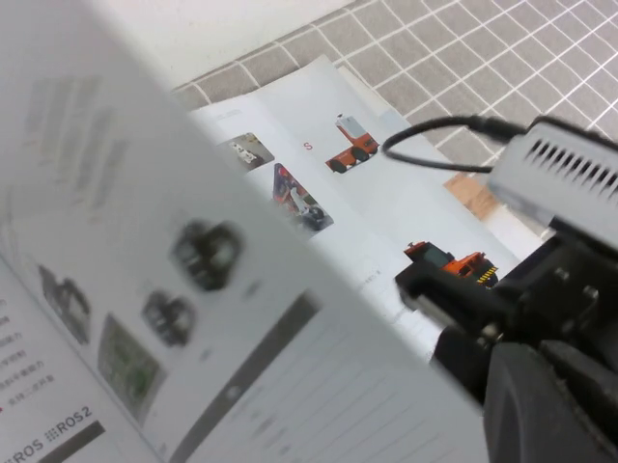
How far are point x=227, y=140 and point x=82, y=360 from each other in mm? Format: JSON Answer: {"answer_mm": 217}
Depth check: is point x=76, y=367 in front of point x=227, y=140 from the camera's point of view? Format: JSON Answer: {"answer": true}
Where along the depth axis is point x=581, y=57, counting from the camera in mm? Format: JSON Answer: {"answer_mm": 677}
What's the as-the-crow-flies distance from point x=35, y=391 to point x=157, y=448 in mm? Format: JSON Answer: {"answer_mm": 76}
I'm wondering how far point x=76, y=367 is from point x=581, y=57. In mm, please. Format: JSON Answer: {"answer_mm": 631}
